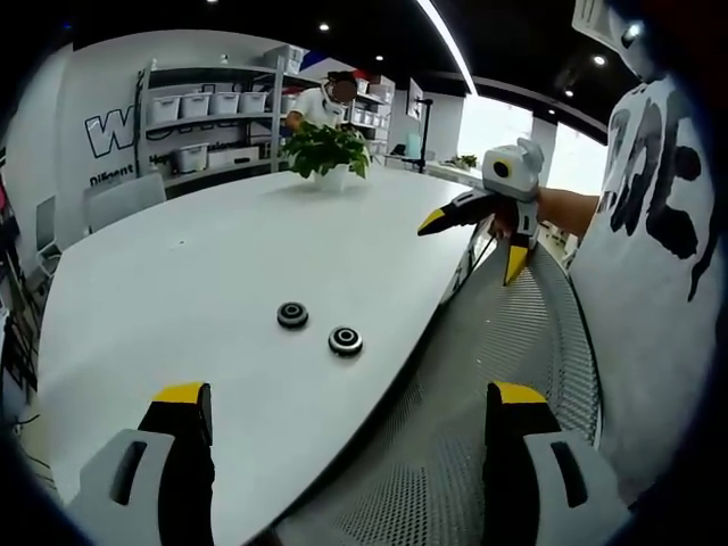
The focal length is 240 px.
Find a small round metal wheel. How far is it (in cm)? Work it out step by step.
Position in the image: (345, 340)
Opposite edges: (329, 341), (362, 341)
Size in the image = 362 - 329 = 33 px
Physical size ≈ 4.2 cm
Depth = focal length * physical size / size in the image = 240 * 4.2 / 33 = 30.5 cm
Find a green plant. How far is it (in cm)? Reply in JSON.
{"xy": [320, 148], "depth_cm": 83.3}
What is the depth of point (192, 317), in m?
0.31
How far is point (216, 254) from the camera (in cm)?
47.7
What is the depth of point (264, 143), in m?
2.56
